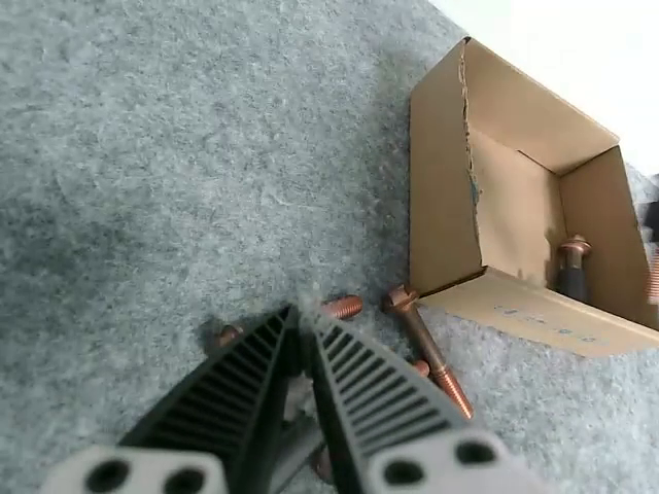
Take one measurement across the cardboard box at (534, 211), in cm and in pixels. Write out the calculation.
Real size ~ 16.0 cm
Edge pixels: (534, 81), (534, 340)
Size in the image = 340 - 81 = 259 px
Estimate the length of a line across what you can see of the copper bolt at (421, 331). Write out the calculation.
Real size ~ 7.0 cm
Edge pixels: (393, 290), (471, 405)
Size in the image = sqrt((471 - 393)**2 + (405 - 290)**2) = 139 px
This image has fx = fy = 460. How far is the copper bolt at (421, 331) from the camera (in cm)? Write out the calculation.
Depth = focal length * real size / size in the image = 460 * 7.0 / 139 = 23.2 cm
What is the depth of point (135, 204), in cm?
18.4
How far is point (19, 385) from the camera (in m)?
0.14
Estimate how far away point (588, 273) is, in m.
0.32
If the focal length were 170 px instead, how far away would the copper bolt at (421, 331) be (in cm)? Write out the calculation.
Depth = focal length * real size / size in the image = 170 * 7.0 / 139 = 8.6 cm
